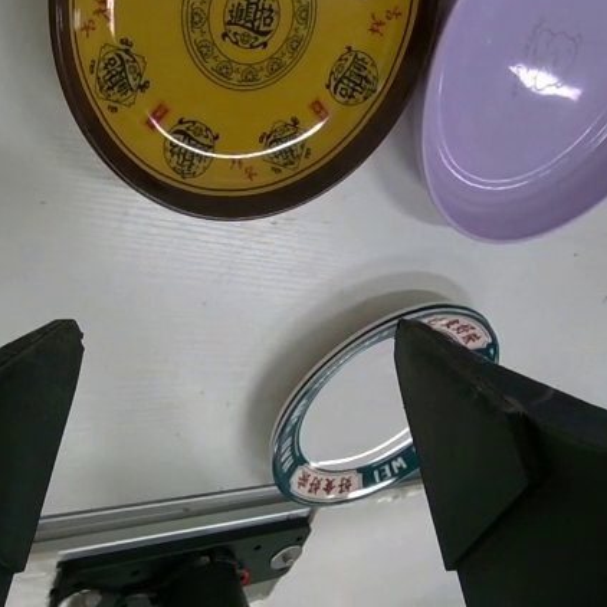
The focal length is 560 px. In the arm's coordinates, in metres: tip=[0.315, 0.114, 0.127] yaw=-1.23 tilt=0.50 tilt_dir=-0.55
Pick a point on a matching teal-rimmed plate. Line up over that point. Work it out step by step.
Matching teal-rimmed plate: at (307, 484)
Spot straight below the gripper: (156, 205)
Error right in the picture ≈ 0.088 m
Error up in the picture ≈ -0.250 m
Picture right, in the arm's axes = (cos(yaw), sin(yaw)) = (cos(-1.23), sin(-1.23)) = (0.334, -0.942)
Picture up, in the arm's axes = (-sin(yaw), cos(yaw)) = (0.942, 0.334)
Move = error right × picture right + error up × picture up = 0.088 × (0.334, -0.942) + (-0.250) × (0.942, 0.334) = (-0.206, -0.166) m
Target = tip + move = (0.315, 0.114) + (-0.206, -0.166) = (0.109, -0.052) m
Length of the move = √((-0.206)² + (-0.166)²) = 0.265 m
Lined up before the move (within 0.02 m)? 0.265 ≥ 0.02, so no
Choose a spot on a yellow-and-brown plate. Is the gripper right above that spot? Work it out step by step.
Yellow-and-brown plate: at (240, 56)
Spot straight below the gripper: (156, 205)
Error right in the picture ≈ 0.042 m
Error up in the picture ≈ 0.047 m
Picture right, in the arm's axes = (cos(yaw), sin(yaw)) = (cos(-1.23), sin(-1.23)) = (0.334, -0.942)
Picture up, in the arm's axes = (-sin(yaw), cos(yaw)) = (0.942, 0.334)
Move = error right × picture right + error up × picture up = 0.042 × (0.334, -0.942) + 0.047 × (0.942, 0.334) = (0.058, -0.024) m
Target = tip + move = (0.315, 0.114) + (0.058, -0.024) = (0.373, 0.090) m
Length of the move = √(0.058² + (-0.024)²) = 0.063 m
Lined up (within 0.02 m)? 0.063 ≥ 0.02, so no
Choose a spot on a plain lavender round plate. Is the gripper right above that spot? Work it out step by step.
Plain lavender round plate: at (573, 56)
Spot straight below the gripper: (156, 205)
Error right in the picture ≈ 0.237 m
Error up in the picture ≈ 0.025 m
Picture right, in the arm's axes = (cos(yaw), sin(yaw)) = (cos(-1.23), sin(-1.23)) = (0.334, -0.942)
Picture up, in the arm's axes = (-sin(yaw), cos(yaw)) = (0.942, 0.334)
Move = error right × picture right + error up × picture up = 0.237 × (0.334, -0.942) + 0.025 × (0.942, 0.334) = (0.103, -0.215) m
Target = tip + move = (0.315, 0.114) + (0.103, -0.215) = (0.418, -0.101) m
Length of the move = √(0.103² + (-0.215)²) = 0.238 m
Lined up (within 0.02 m)? 0.238 ≥ 0.02, so no
